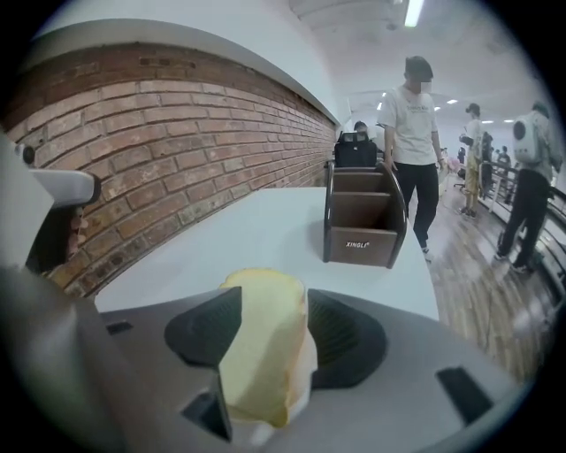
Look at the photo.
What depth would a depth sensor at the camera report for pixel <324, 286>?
about 0.156 m
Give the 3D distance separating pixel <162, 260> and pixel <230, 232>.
about 0.192 m
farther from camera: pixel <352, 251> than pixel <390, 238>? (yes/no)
yes
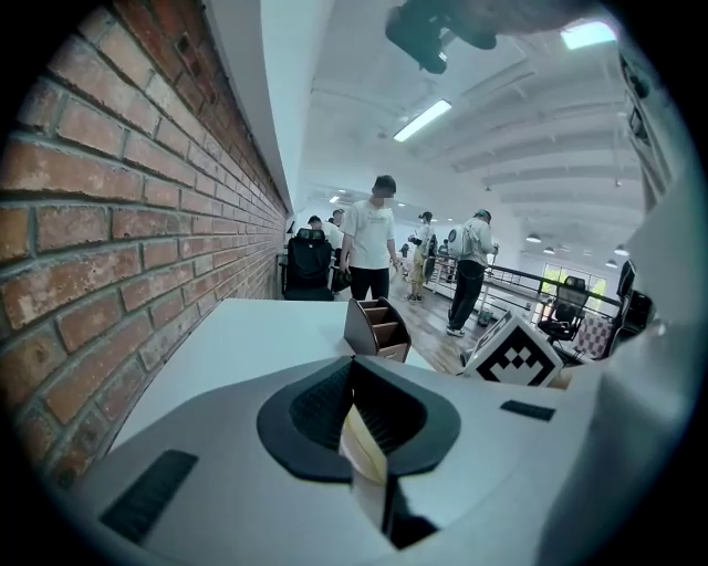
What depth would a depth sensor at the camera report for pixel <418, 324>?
about 2.148 m
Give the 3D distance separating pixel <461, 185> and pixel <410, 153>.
about 1.642 m
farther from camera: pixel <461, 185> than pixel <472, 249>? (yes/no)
yes
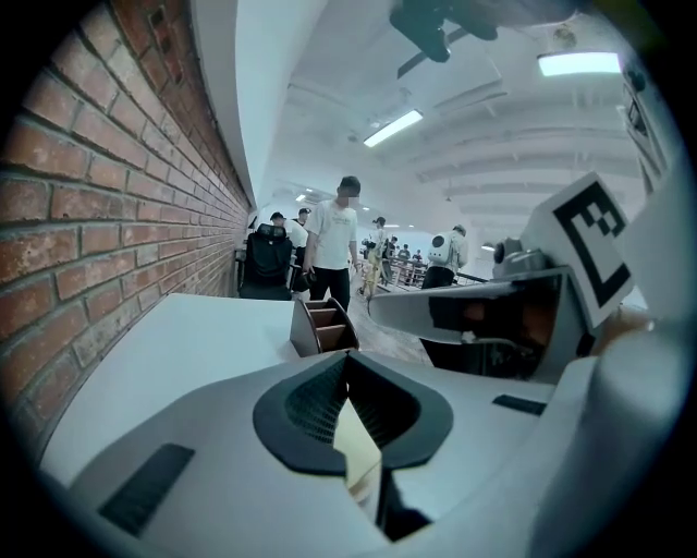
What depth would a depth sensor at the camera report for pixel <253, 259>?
about 1.612 m
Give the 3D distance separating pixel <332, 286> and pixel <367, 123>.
about 2.556 m
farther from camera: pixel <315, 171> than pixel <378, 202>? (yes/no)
no
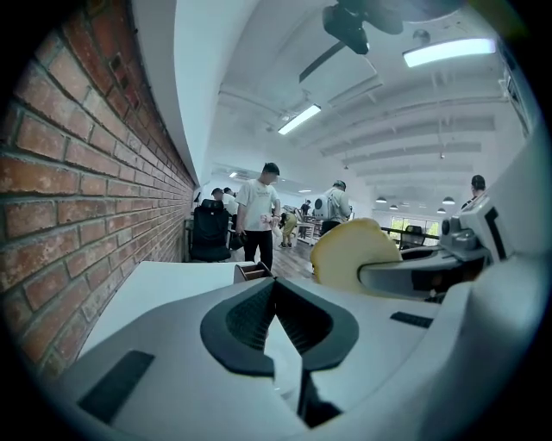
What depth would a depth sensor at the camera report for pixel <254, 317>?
about 0.072 m
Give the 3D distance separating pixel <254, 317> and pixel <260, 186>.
about 1.485 m
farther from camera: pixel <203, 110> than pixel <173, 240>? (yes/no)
no
